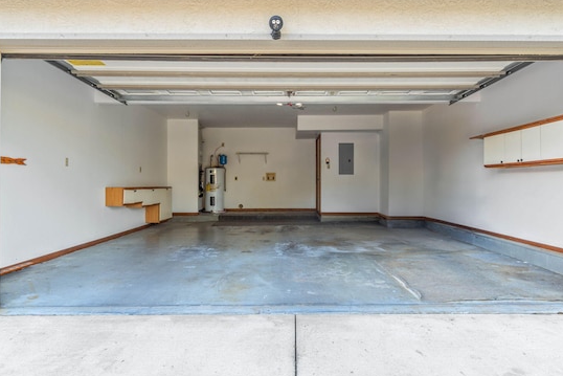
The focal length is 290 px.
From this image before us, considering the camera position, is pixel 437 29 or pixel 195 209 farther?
pixel 195 209

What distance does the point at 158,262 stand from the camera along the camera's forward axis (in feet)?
11.5

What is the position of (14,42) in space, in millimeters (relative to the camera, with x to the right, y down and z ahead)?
(-1846, -1007, 2079)

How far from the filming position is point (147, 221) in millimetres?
6302

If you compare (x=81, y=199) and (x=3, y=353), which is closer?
(x=3, y=353)

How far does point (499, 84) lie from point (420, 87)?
1124 mm

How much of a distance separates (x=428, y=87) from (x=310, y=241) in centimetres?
283

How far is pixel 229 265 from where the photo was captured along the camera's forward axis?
3.34 meters

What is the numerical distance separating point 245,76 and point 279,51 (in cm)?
138

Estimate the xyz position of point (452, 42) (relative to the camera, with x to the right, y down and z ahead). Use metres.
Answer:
(1.20, -1.02, 1.98)

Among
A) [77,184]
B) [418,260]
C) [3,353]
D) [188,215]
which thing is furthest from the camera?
[188,215]

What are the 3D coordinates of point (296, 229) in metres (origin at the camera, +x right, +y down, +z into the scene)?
(0.32, 0.87, 6.01)

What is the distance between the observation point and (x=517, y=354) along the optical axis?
5.00 feet

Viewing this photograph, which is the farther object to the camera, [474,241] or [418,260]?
[474,241]

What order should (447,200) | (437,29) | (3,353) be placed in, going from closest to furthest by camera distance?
(3,353)
(437,29)
(447,200)

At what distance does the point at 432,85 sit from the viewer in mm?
3680

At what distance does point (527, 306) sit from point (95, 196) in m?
5.31

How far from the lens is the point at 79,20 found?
2.02m

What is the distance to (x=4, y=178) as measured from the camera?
123 inches

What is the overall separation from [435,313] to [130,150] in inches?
218

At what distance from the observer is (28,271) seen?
3156 mm

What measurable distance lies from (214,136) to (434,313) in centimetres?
796

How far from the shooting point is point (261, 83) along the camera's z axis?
363cm
